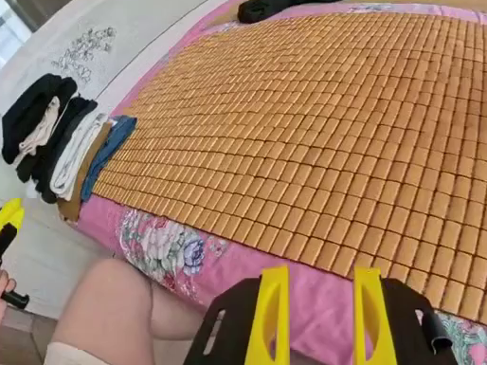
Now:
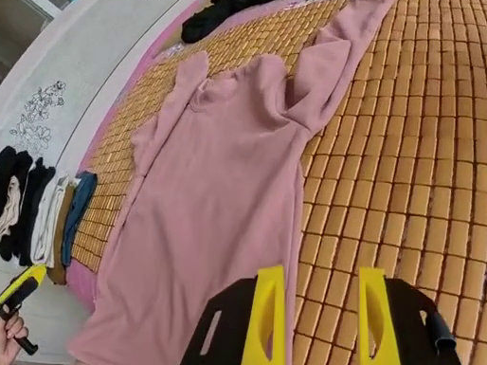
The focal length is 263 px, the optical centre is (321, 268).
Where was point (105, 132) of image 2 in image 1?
[145, 87]
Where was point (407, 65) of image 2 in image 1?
[456, 76]
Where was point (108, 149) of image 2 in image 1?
[150, 100]
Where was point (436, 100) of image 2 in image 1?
[478, 105]
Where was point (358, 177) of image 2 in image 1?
[417, 145]
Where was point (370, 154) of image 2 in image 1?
[426, 131]
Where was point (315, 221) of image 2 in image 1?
[380, 170]
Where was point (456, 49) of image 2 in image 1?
out of view
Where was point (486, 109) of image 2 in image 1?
out of view
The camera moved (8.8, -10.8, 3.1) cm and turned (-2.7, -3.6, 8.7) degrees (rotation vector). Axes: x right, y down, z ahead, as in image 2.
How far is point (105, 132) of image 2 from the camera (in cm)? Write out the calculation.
In image 1: (145, 87)
Lens distortion: too large to triangulate
Estimated depth ≈ 71.4 cm
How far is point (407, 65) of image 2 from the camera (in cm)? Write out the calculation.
In image 1: (456, 76)
Lens distortion: too large to triangulate
Estimated depth ≈ 31.4 cm
